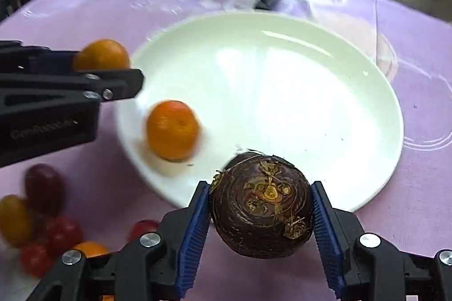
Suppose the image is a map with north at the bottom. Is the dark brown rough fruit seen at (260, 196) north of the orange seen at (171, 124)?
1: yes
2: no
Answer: 1: yes
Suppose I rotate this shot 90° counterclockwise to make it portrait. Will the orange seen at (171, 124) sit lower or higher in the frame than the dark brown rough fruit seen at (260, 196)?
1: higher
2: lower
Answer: 2: lower
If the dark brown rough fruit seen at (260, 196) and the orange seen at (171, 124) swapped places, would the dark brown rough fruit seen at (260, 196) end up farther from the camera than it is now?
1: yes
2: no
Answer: 1: yes
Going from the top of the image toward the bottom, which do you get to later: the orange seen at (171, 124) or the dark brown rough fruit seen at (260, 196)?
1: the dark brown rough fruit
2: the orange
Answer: 1: the dark brown rough fruit
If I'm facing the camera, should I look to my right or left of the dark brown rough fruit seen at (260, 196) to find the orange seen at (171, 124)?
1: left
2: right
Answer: 2: right
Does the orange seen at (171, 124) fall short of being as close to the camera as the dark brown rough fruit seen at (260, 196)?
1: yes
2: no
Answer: 1: yes
